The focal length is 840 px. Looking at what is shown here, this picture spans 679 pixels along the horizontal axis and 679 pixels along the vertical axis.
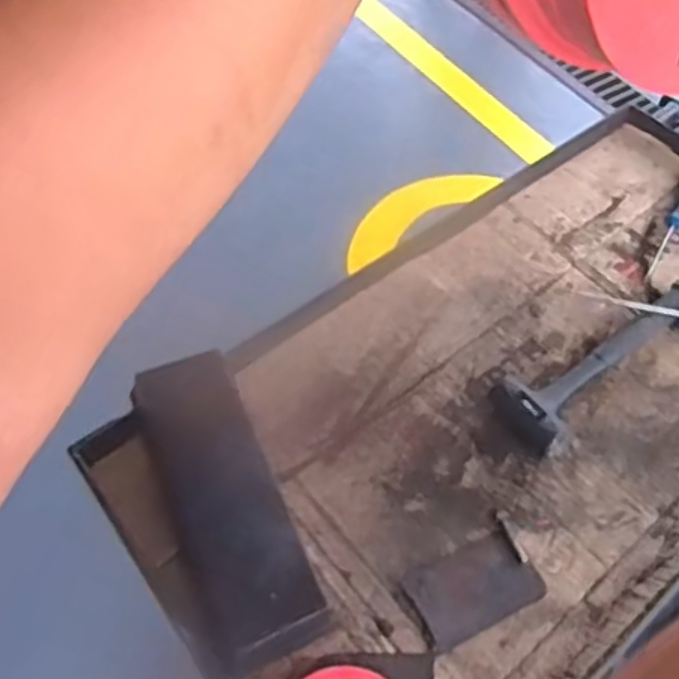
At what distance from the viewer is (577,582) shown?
757mm

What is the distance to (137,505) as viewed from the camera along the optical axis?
856 millimetres

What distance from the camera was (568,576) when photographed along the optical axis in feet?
2.502

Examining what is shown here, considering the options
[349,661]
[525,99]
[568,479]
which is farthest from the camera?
[525,99]

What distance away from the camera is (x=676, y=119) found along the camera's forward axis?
1.058 m

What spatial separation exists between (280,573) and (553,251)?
0.485 metres

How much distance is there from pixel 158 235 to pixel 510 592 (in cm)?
59.9

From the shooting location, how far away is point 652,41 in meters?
0.393

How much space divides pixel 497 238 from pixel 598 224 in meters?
0.132

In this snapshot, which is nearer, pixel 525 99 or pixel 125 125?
pixel 125 125

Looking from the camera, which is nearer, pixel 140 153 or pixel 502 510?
pixel 140 153

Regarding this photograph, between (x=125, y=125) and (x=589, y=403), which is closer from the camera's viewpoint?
(x=125, y=125)

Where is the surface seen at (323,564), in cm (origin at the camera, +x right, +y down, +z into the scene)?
(-0.7, 19.3, 79.2)

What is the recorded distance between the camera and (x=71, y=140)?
21.6 cm

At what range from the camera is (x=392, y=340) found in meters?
0.913

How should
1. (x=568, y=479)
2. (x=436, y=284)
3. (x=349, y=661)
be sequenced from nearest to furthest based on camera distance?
1. (x=349, y=661)
2. (x=568, y=479)
3. (x=436, y=284)

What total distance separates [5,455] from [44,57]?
0.341 ft

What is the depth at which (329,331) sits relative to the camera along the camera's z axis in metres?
0.921

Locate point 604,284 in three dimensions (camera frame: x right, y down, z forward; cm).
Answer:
(31.2, -6.4, 94.9)

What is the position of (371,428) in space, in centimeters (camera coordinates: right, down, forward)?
(3.7, 8.6, 86.6)

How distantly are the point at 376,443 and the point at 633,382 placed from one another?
0.915ft

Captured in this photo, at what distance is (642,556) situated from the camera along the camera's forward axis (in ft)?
2.481

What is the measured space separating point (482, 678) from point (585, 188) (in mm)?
595
